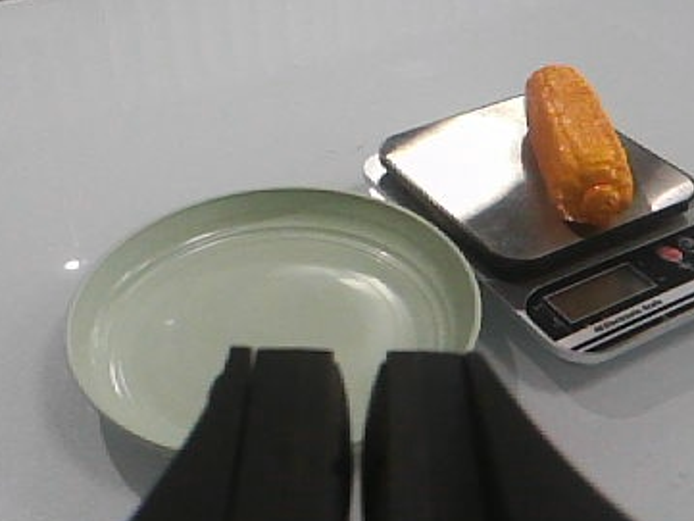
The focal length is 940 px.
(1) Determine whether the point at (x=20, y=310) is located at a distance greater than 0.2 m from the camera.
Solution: Yep
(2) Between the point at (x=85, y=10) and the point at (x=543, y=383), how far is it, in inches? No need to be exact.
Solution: 22 in
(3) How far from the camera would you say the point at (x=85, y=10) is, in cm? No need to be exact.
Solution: 83 cm
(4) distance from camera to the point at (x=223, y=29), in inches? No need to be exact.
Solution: 31 in
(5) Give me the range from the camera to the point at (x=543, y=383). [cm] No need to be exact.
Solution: 45 cm
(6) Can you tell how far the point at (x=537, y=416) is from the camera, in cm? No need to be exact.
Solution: 43 cm
